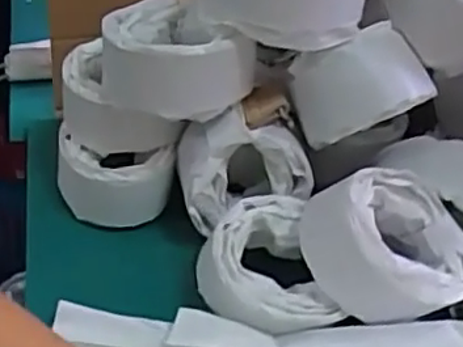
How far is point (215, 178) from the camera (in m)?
0.47
